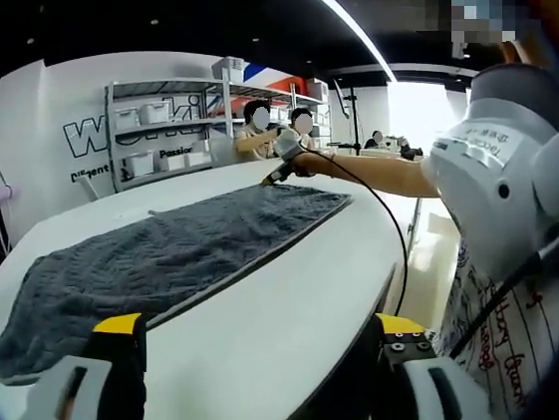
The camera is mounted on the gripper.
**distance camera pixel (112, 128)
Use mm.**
It's about 1458 millimeters away.

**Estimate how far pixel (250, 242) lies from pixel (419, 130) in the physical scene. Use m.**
Approximately 6.036 meters.

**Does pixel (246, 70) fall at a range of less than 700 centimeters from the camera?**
Yes

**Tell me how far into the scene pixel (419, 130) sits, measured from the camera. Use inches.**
Maybe 173.7 inches.

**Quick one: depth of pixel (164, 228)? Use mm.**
I'd say 335 millimeters.

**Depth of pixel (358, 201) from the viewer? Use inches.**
About 18.3 inches from the camera.

